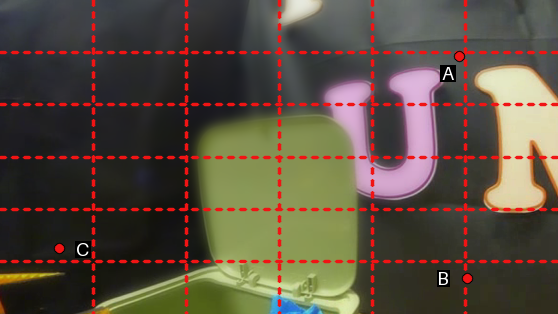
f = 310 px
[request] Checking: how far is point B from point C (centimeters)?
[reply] 111.4
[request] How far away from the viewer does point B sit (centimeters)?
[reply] 47.5
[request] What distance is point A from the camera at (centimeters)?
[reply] 53.0
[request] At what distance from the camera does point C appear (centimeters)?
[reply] 72.2
